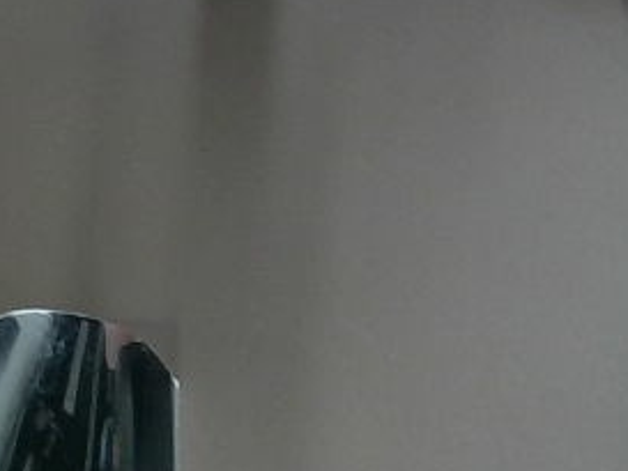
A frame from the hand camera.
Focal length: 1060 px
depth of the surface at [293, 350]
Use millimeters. Maybe 358 mm.
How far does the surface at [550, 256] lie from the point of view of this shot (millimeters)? About 373 mm from the camera.
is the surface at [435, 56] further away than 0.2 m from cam Yes
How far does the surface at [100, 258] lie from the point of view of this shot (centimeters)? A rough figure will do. 35 cm.
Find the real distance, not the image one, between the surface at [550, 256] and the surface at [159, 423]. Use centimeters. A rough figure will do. Around 14 cm.
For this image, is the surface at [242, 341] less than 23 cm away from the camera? No
